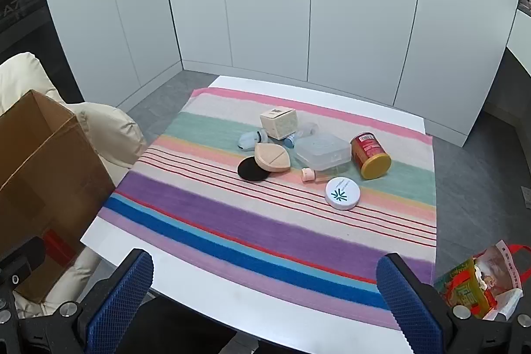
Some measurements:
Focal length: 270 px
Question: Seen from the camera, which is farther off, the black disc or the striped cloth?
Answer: black disc

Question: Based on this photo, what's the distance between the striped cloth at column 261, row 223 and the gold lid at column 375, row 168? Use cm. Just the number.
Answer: 20.7

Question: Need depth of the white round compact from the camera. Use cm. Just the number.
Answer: 40.2

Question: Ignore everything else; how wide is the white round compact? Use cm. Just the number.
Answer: 5.7

